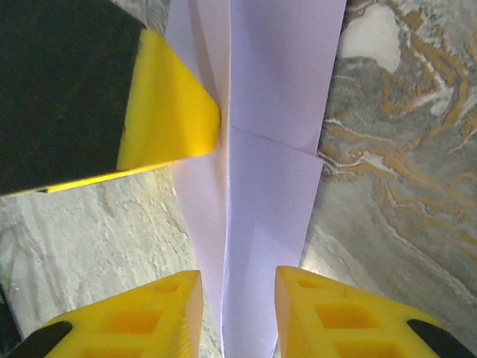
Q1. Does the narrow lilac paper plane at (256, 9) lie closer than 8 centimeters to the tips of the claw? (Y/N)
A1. N

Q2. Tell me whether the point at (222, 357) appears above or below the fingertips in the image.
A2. below

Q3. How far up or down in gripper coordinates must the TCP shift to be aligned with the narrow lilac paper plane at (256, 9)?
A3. up: 6.6 centimeters

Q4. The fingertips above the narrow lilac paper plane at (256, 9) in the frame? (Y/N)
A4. N

